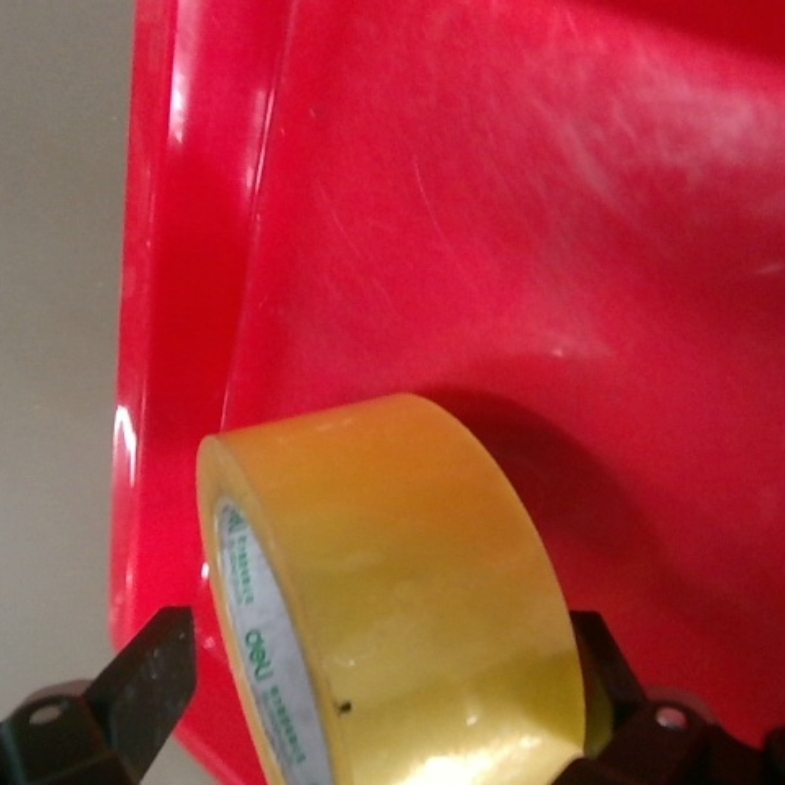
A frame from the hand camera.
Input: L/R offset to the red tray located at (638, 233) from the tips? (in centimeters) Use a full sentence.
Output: Laterally, the red tray lies away from the gripper tips by 5.6 centimetres right.
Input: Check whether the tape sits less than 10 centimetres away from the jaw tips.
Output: Yes.
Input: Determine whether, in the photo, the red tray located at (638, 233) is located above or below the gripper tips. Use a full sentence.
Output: In the photo, the red tray located at (638, 233) is above the gripper tips.
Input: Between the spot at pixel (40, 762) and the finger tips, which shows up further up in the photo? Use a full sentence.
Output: The finger tips are further up in the photo.
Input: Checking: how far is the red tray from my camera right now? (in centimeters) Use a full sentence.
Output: The range from the camera to the red tray is 13.7 centimetres.
